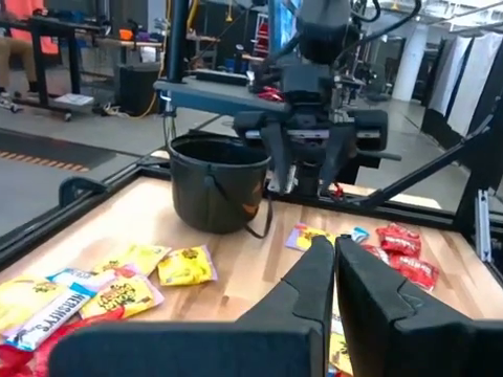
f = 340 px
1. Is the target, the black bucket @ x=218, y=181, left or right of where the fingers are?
My answer: left.
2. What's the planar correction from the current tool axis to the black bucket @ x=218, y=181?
It's 0.142 m to the left and 0.107 m down in the gripper's frame.
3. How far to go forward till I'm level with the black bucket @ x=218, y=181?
Estimated 0.396 m.
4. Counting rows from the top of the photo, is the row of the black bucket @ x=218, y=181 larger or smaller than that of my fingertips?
The row number is smaller for the black bucket @ x=218, y=181.
